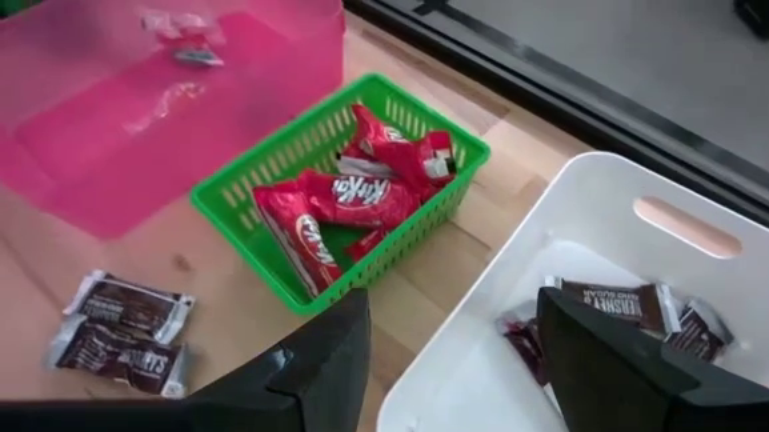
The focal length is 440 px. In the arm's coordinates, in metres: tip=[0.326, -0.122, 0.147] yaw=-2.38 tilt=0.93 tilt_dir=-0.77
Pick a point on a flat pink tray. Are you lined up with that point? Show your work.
Flat pink tray: pixel (80, 134)
Where the gripper would land if it went straight down: (456, 420)
Offset right in the image ≈ -0.303 m
Offset up in the image ≈ 0.218 m
Image right, in the arm's axes = (cos(yaw), sin(yaw)) = (cos(-2.38), sin(-2.38)) = (-0.724, -0.690)
Image up, in the arm's axes = (-sin(yaw), cos(yaw)) = (0.690, -0.724)
Move = offset right × image right + offset up × image up = -0.303 × (-0.724, -0.690) + 0.218 × (0.690, -0.724) = (0.370, 0.051) m
Goal = tip + move = (0.326, -0.122) + (0.370, 0.051) = (0.696, -0.071) m
Length of the move = √(0.370² + 0.051²) = 0.373 m
Lined up (within 0.02 m)? 0.373 ≥ 0.02, so no
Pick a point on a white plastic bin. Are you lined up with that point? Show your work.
White plastic bin: pixel (692, 267)
Where the gripper would land if it went straight down: (456, 420)
Offset right in the image ≈ 0.138 m
Offset up in the image ≈ 0.076 m
Image right, in the arm's axes = (cos(yaw), sin(yaw)) = (cos(-2.38), sin(-2.38)) = (-0.724, -0.690)
Image up, in the arm's axes = (-sin(yaw), cos(yaw)) = (0.690, -0.724)
Move = offset right × image right + offset up × image up = 0.138 × (-0.724, -0.690) + 0.076 × (0.690, -0.724) = (-0.047, -0.150) m
Goal = tip + move = (0.326, -0.122) + (-0.047, -0.150) = (0.279, -0.272) m
Length of the move = √((-0.047)² + (-0.150)²) = 0.157 m
Lined up (within 0.02 m)? 0.157 ≥ 0.02, so no
